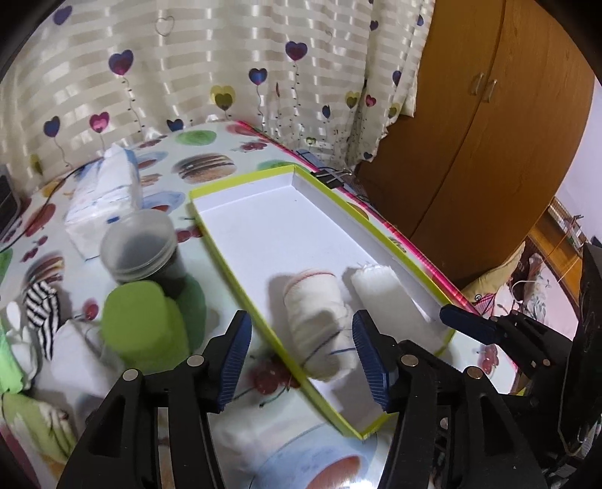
- Estimate the camera's range to the green-rimmed tray at x=241, y=181.
- 26.9 cm
- quick q: pixel x=183, y=184 under 20 cm from the cam? Answer yes or no.
- no
- Quick one: depth of pixel x=129, y=181?
- 17.7 cm
